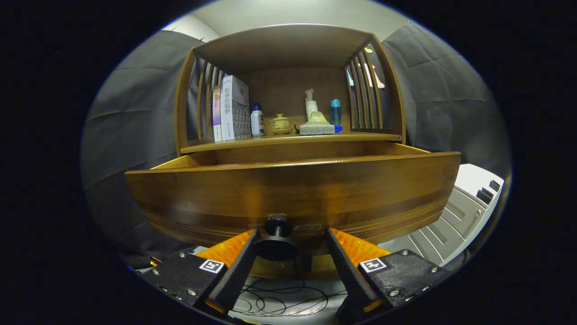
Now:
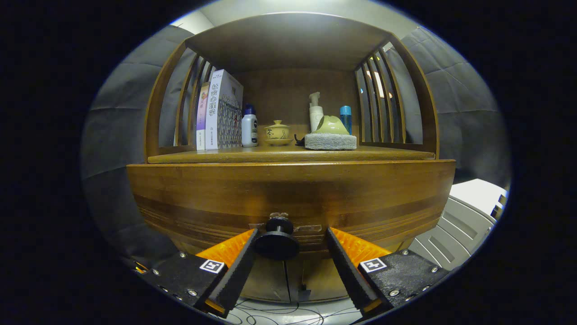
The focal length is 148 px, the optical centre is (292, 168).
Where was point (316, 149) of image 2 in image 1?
[307, 134]
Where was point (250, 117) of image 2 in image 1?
[257, 113]
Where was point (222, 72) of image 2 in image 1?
[231, 77]
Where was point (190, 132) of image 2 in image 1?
[208, 128]
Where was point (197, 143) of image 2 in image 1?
[215, 136]
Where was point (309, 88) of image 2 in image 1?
[305, 85]
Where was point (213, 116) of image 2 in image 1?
[229, 114]
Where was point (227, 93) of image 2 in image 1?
[237, 94]
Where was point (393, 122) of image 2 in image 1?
[373, 111]
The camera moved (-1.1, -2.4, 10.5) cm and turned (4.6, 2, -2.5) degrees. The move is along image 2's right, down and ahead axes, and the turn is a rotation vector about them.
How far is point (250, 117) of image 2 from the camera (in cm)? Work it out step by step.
Same point in image 1: (257, 113)
Lens distortion: too large to triangulate
Depth by eye ≈ 37.6 cm
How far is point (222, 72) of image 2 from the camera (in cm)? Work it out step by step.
Same point in image 1: (231, 77)
Lens distortion: too large to triangulate
Depth by eye ≈ 27.3 cm
